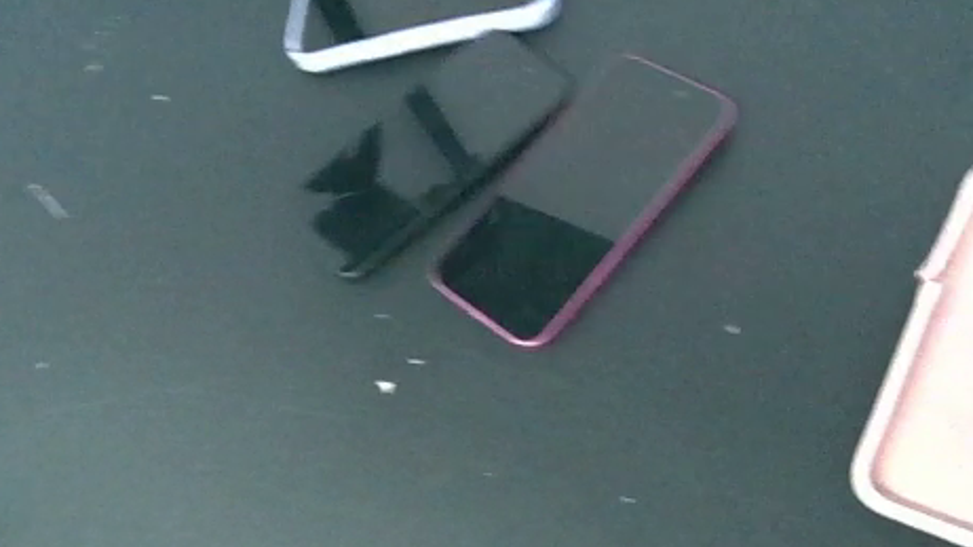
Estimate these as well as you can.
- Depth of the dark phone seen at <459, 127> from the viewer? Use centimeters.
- Approximately 41 cm.
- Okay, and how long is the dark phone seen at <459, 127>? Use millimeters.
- Roughly 141 mm at its longest.
